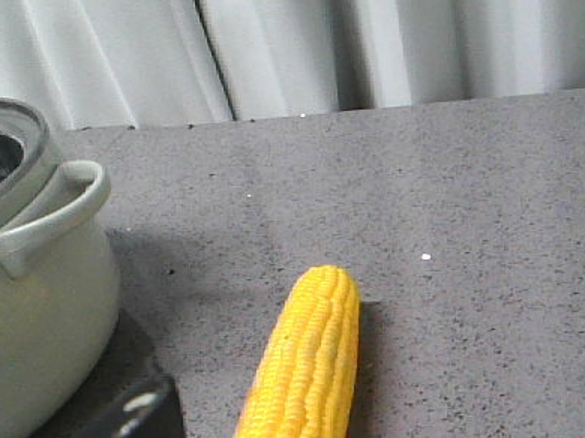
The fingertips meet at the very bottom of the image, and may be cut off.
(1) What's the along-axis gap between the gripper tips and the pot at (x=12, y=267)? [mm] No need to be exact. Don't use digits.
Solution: two hundred twenty-three millimetres
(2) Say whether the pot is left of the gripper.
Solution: yes
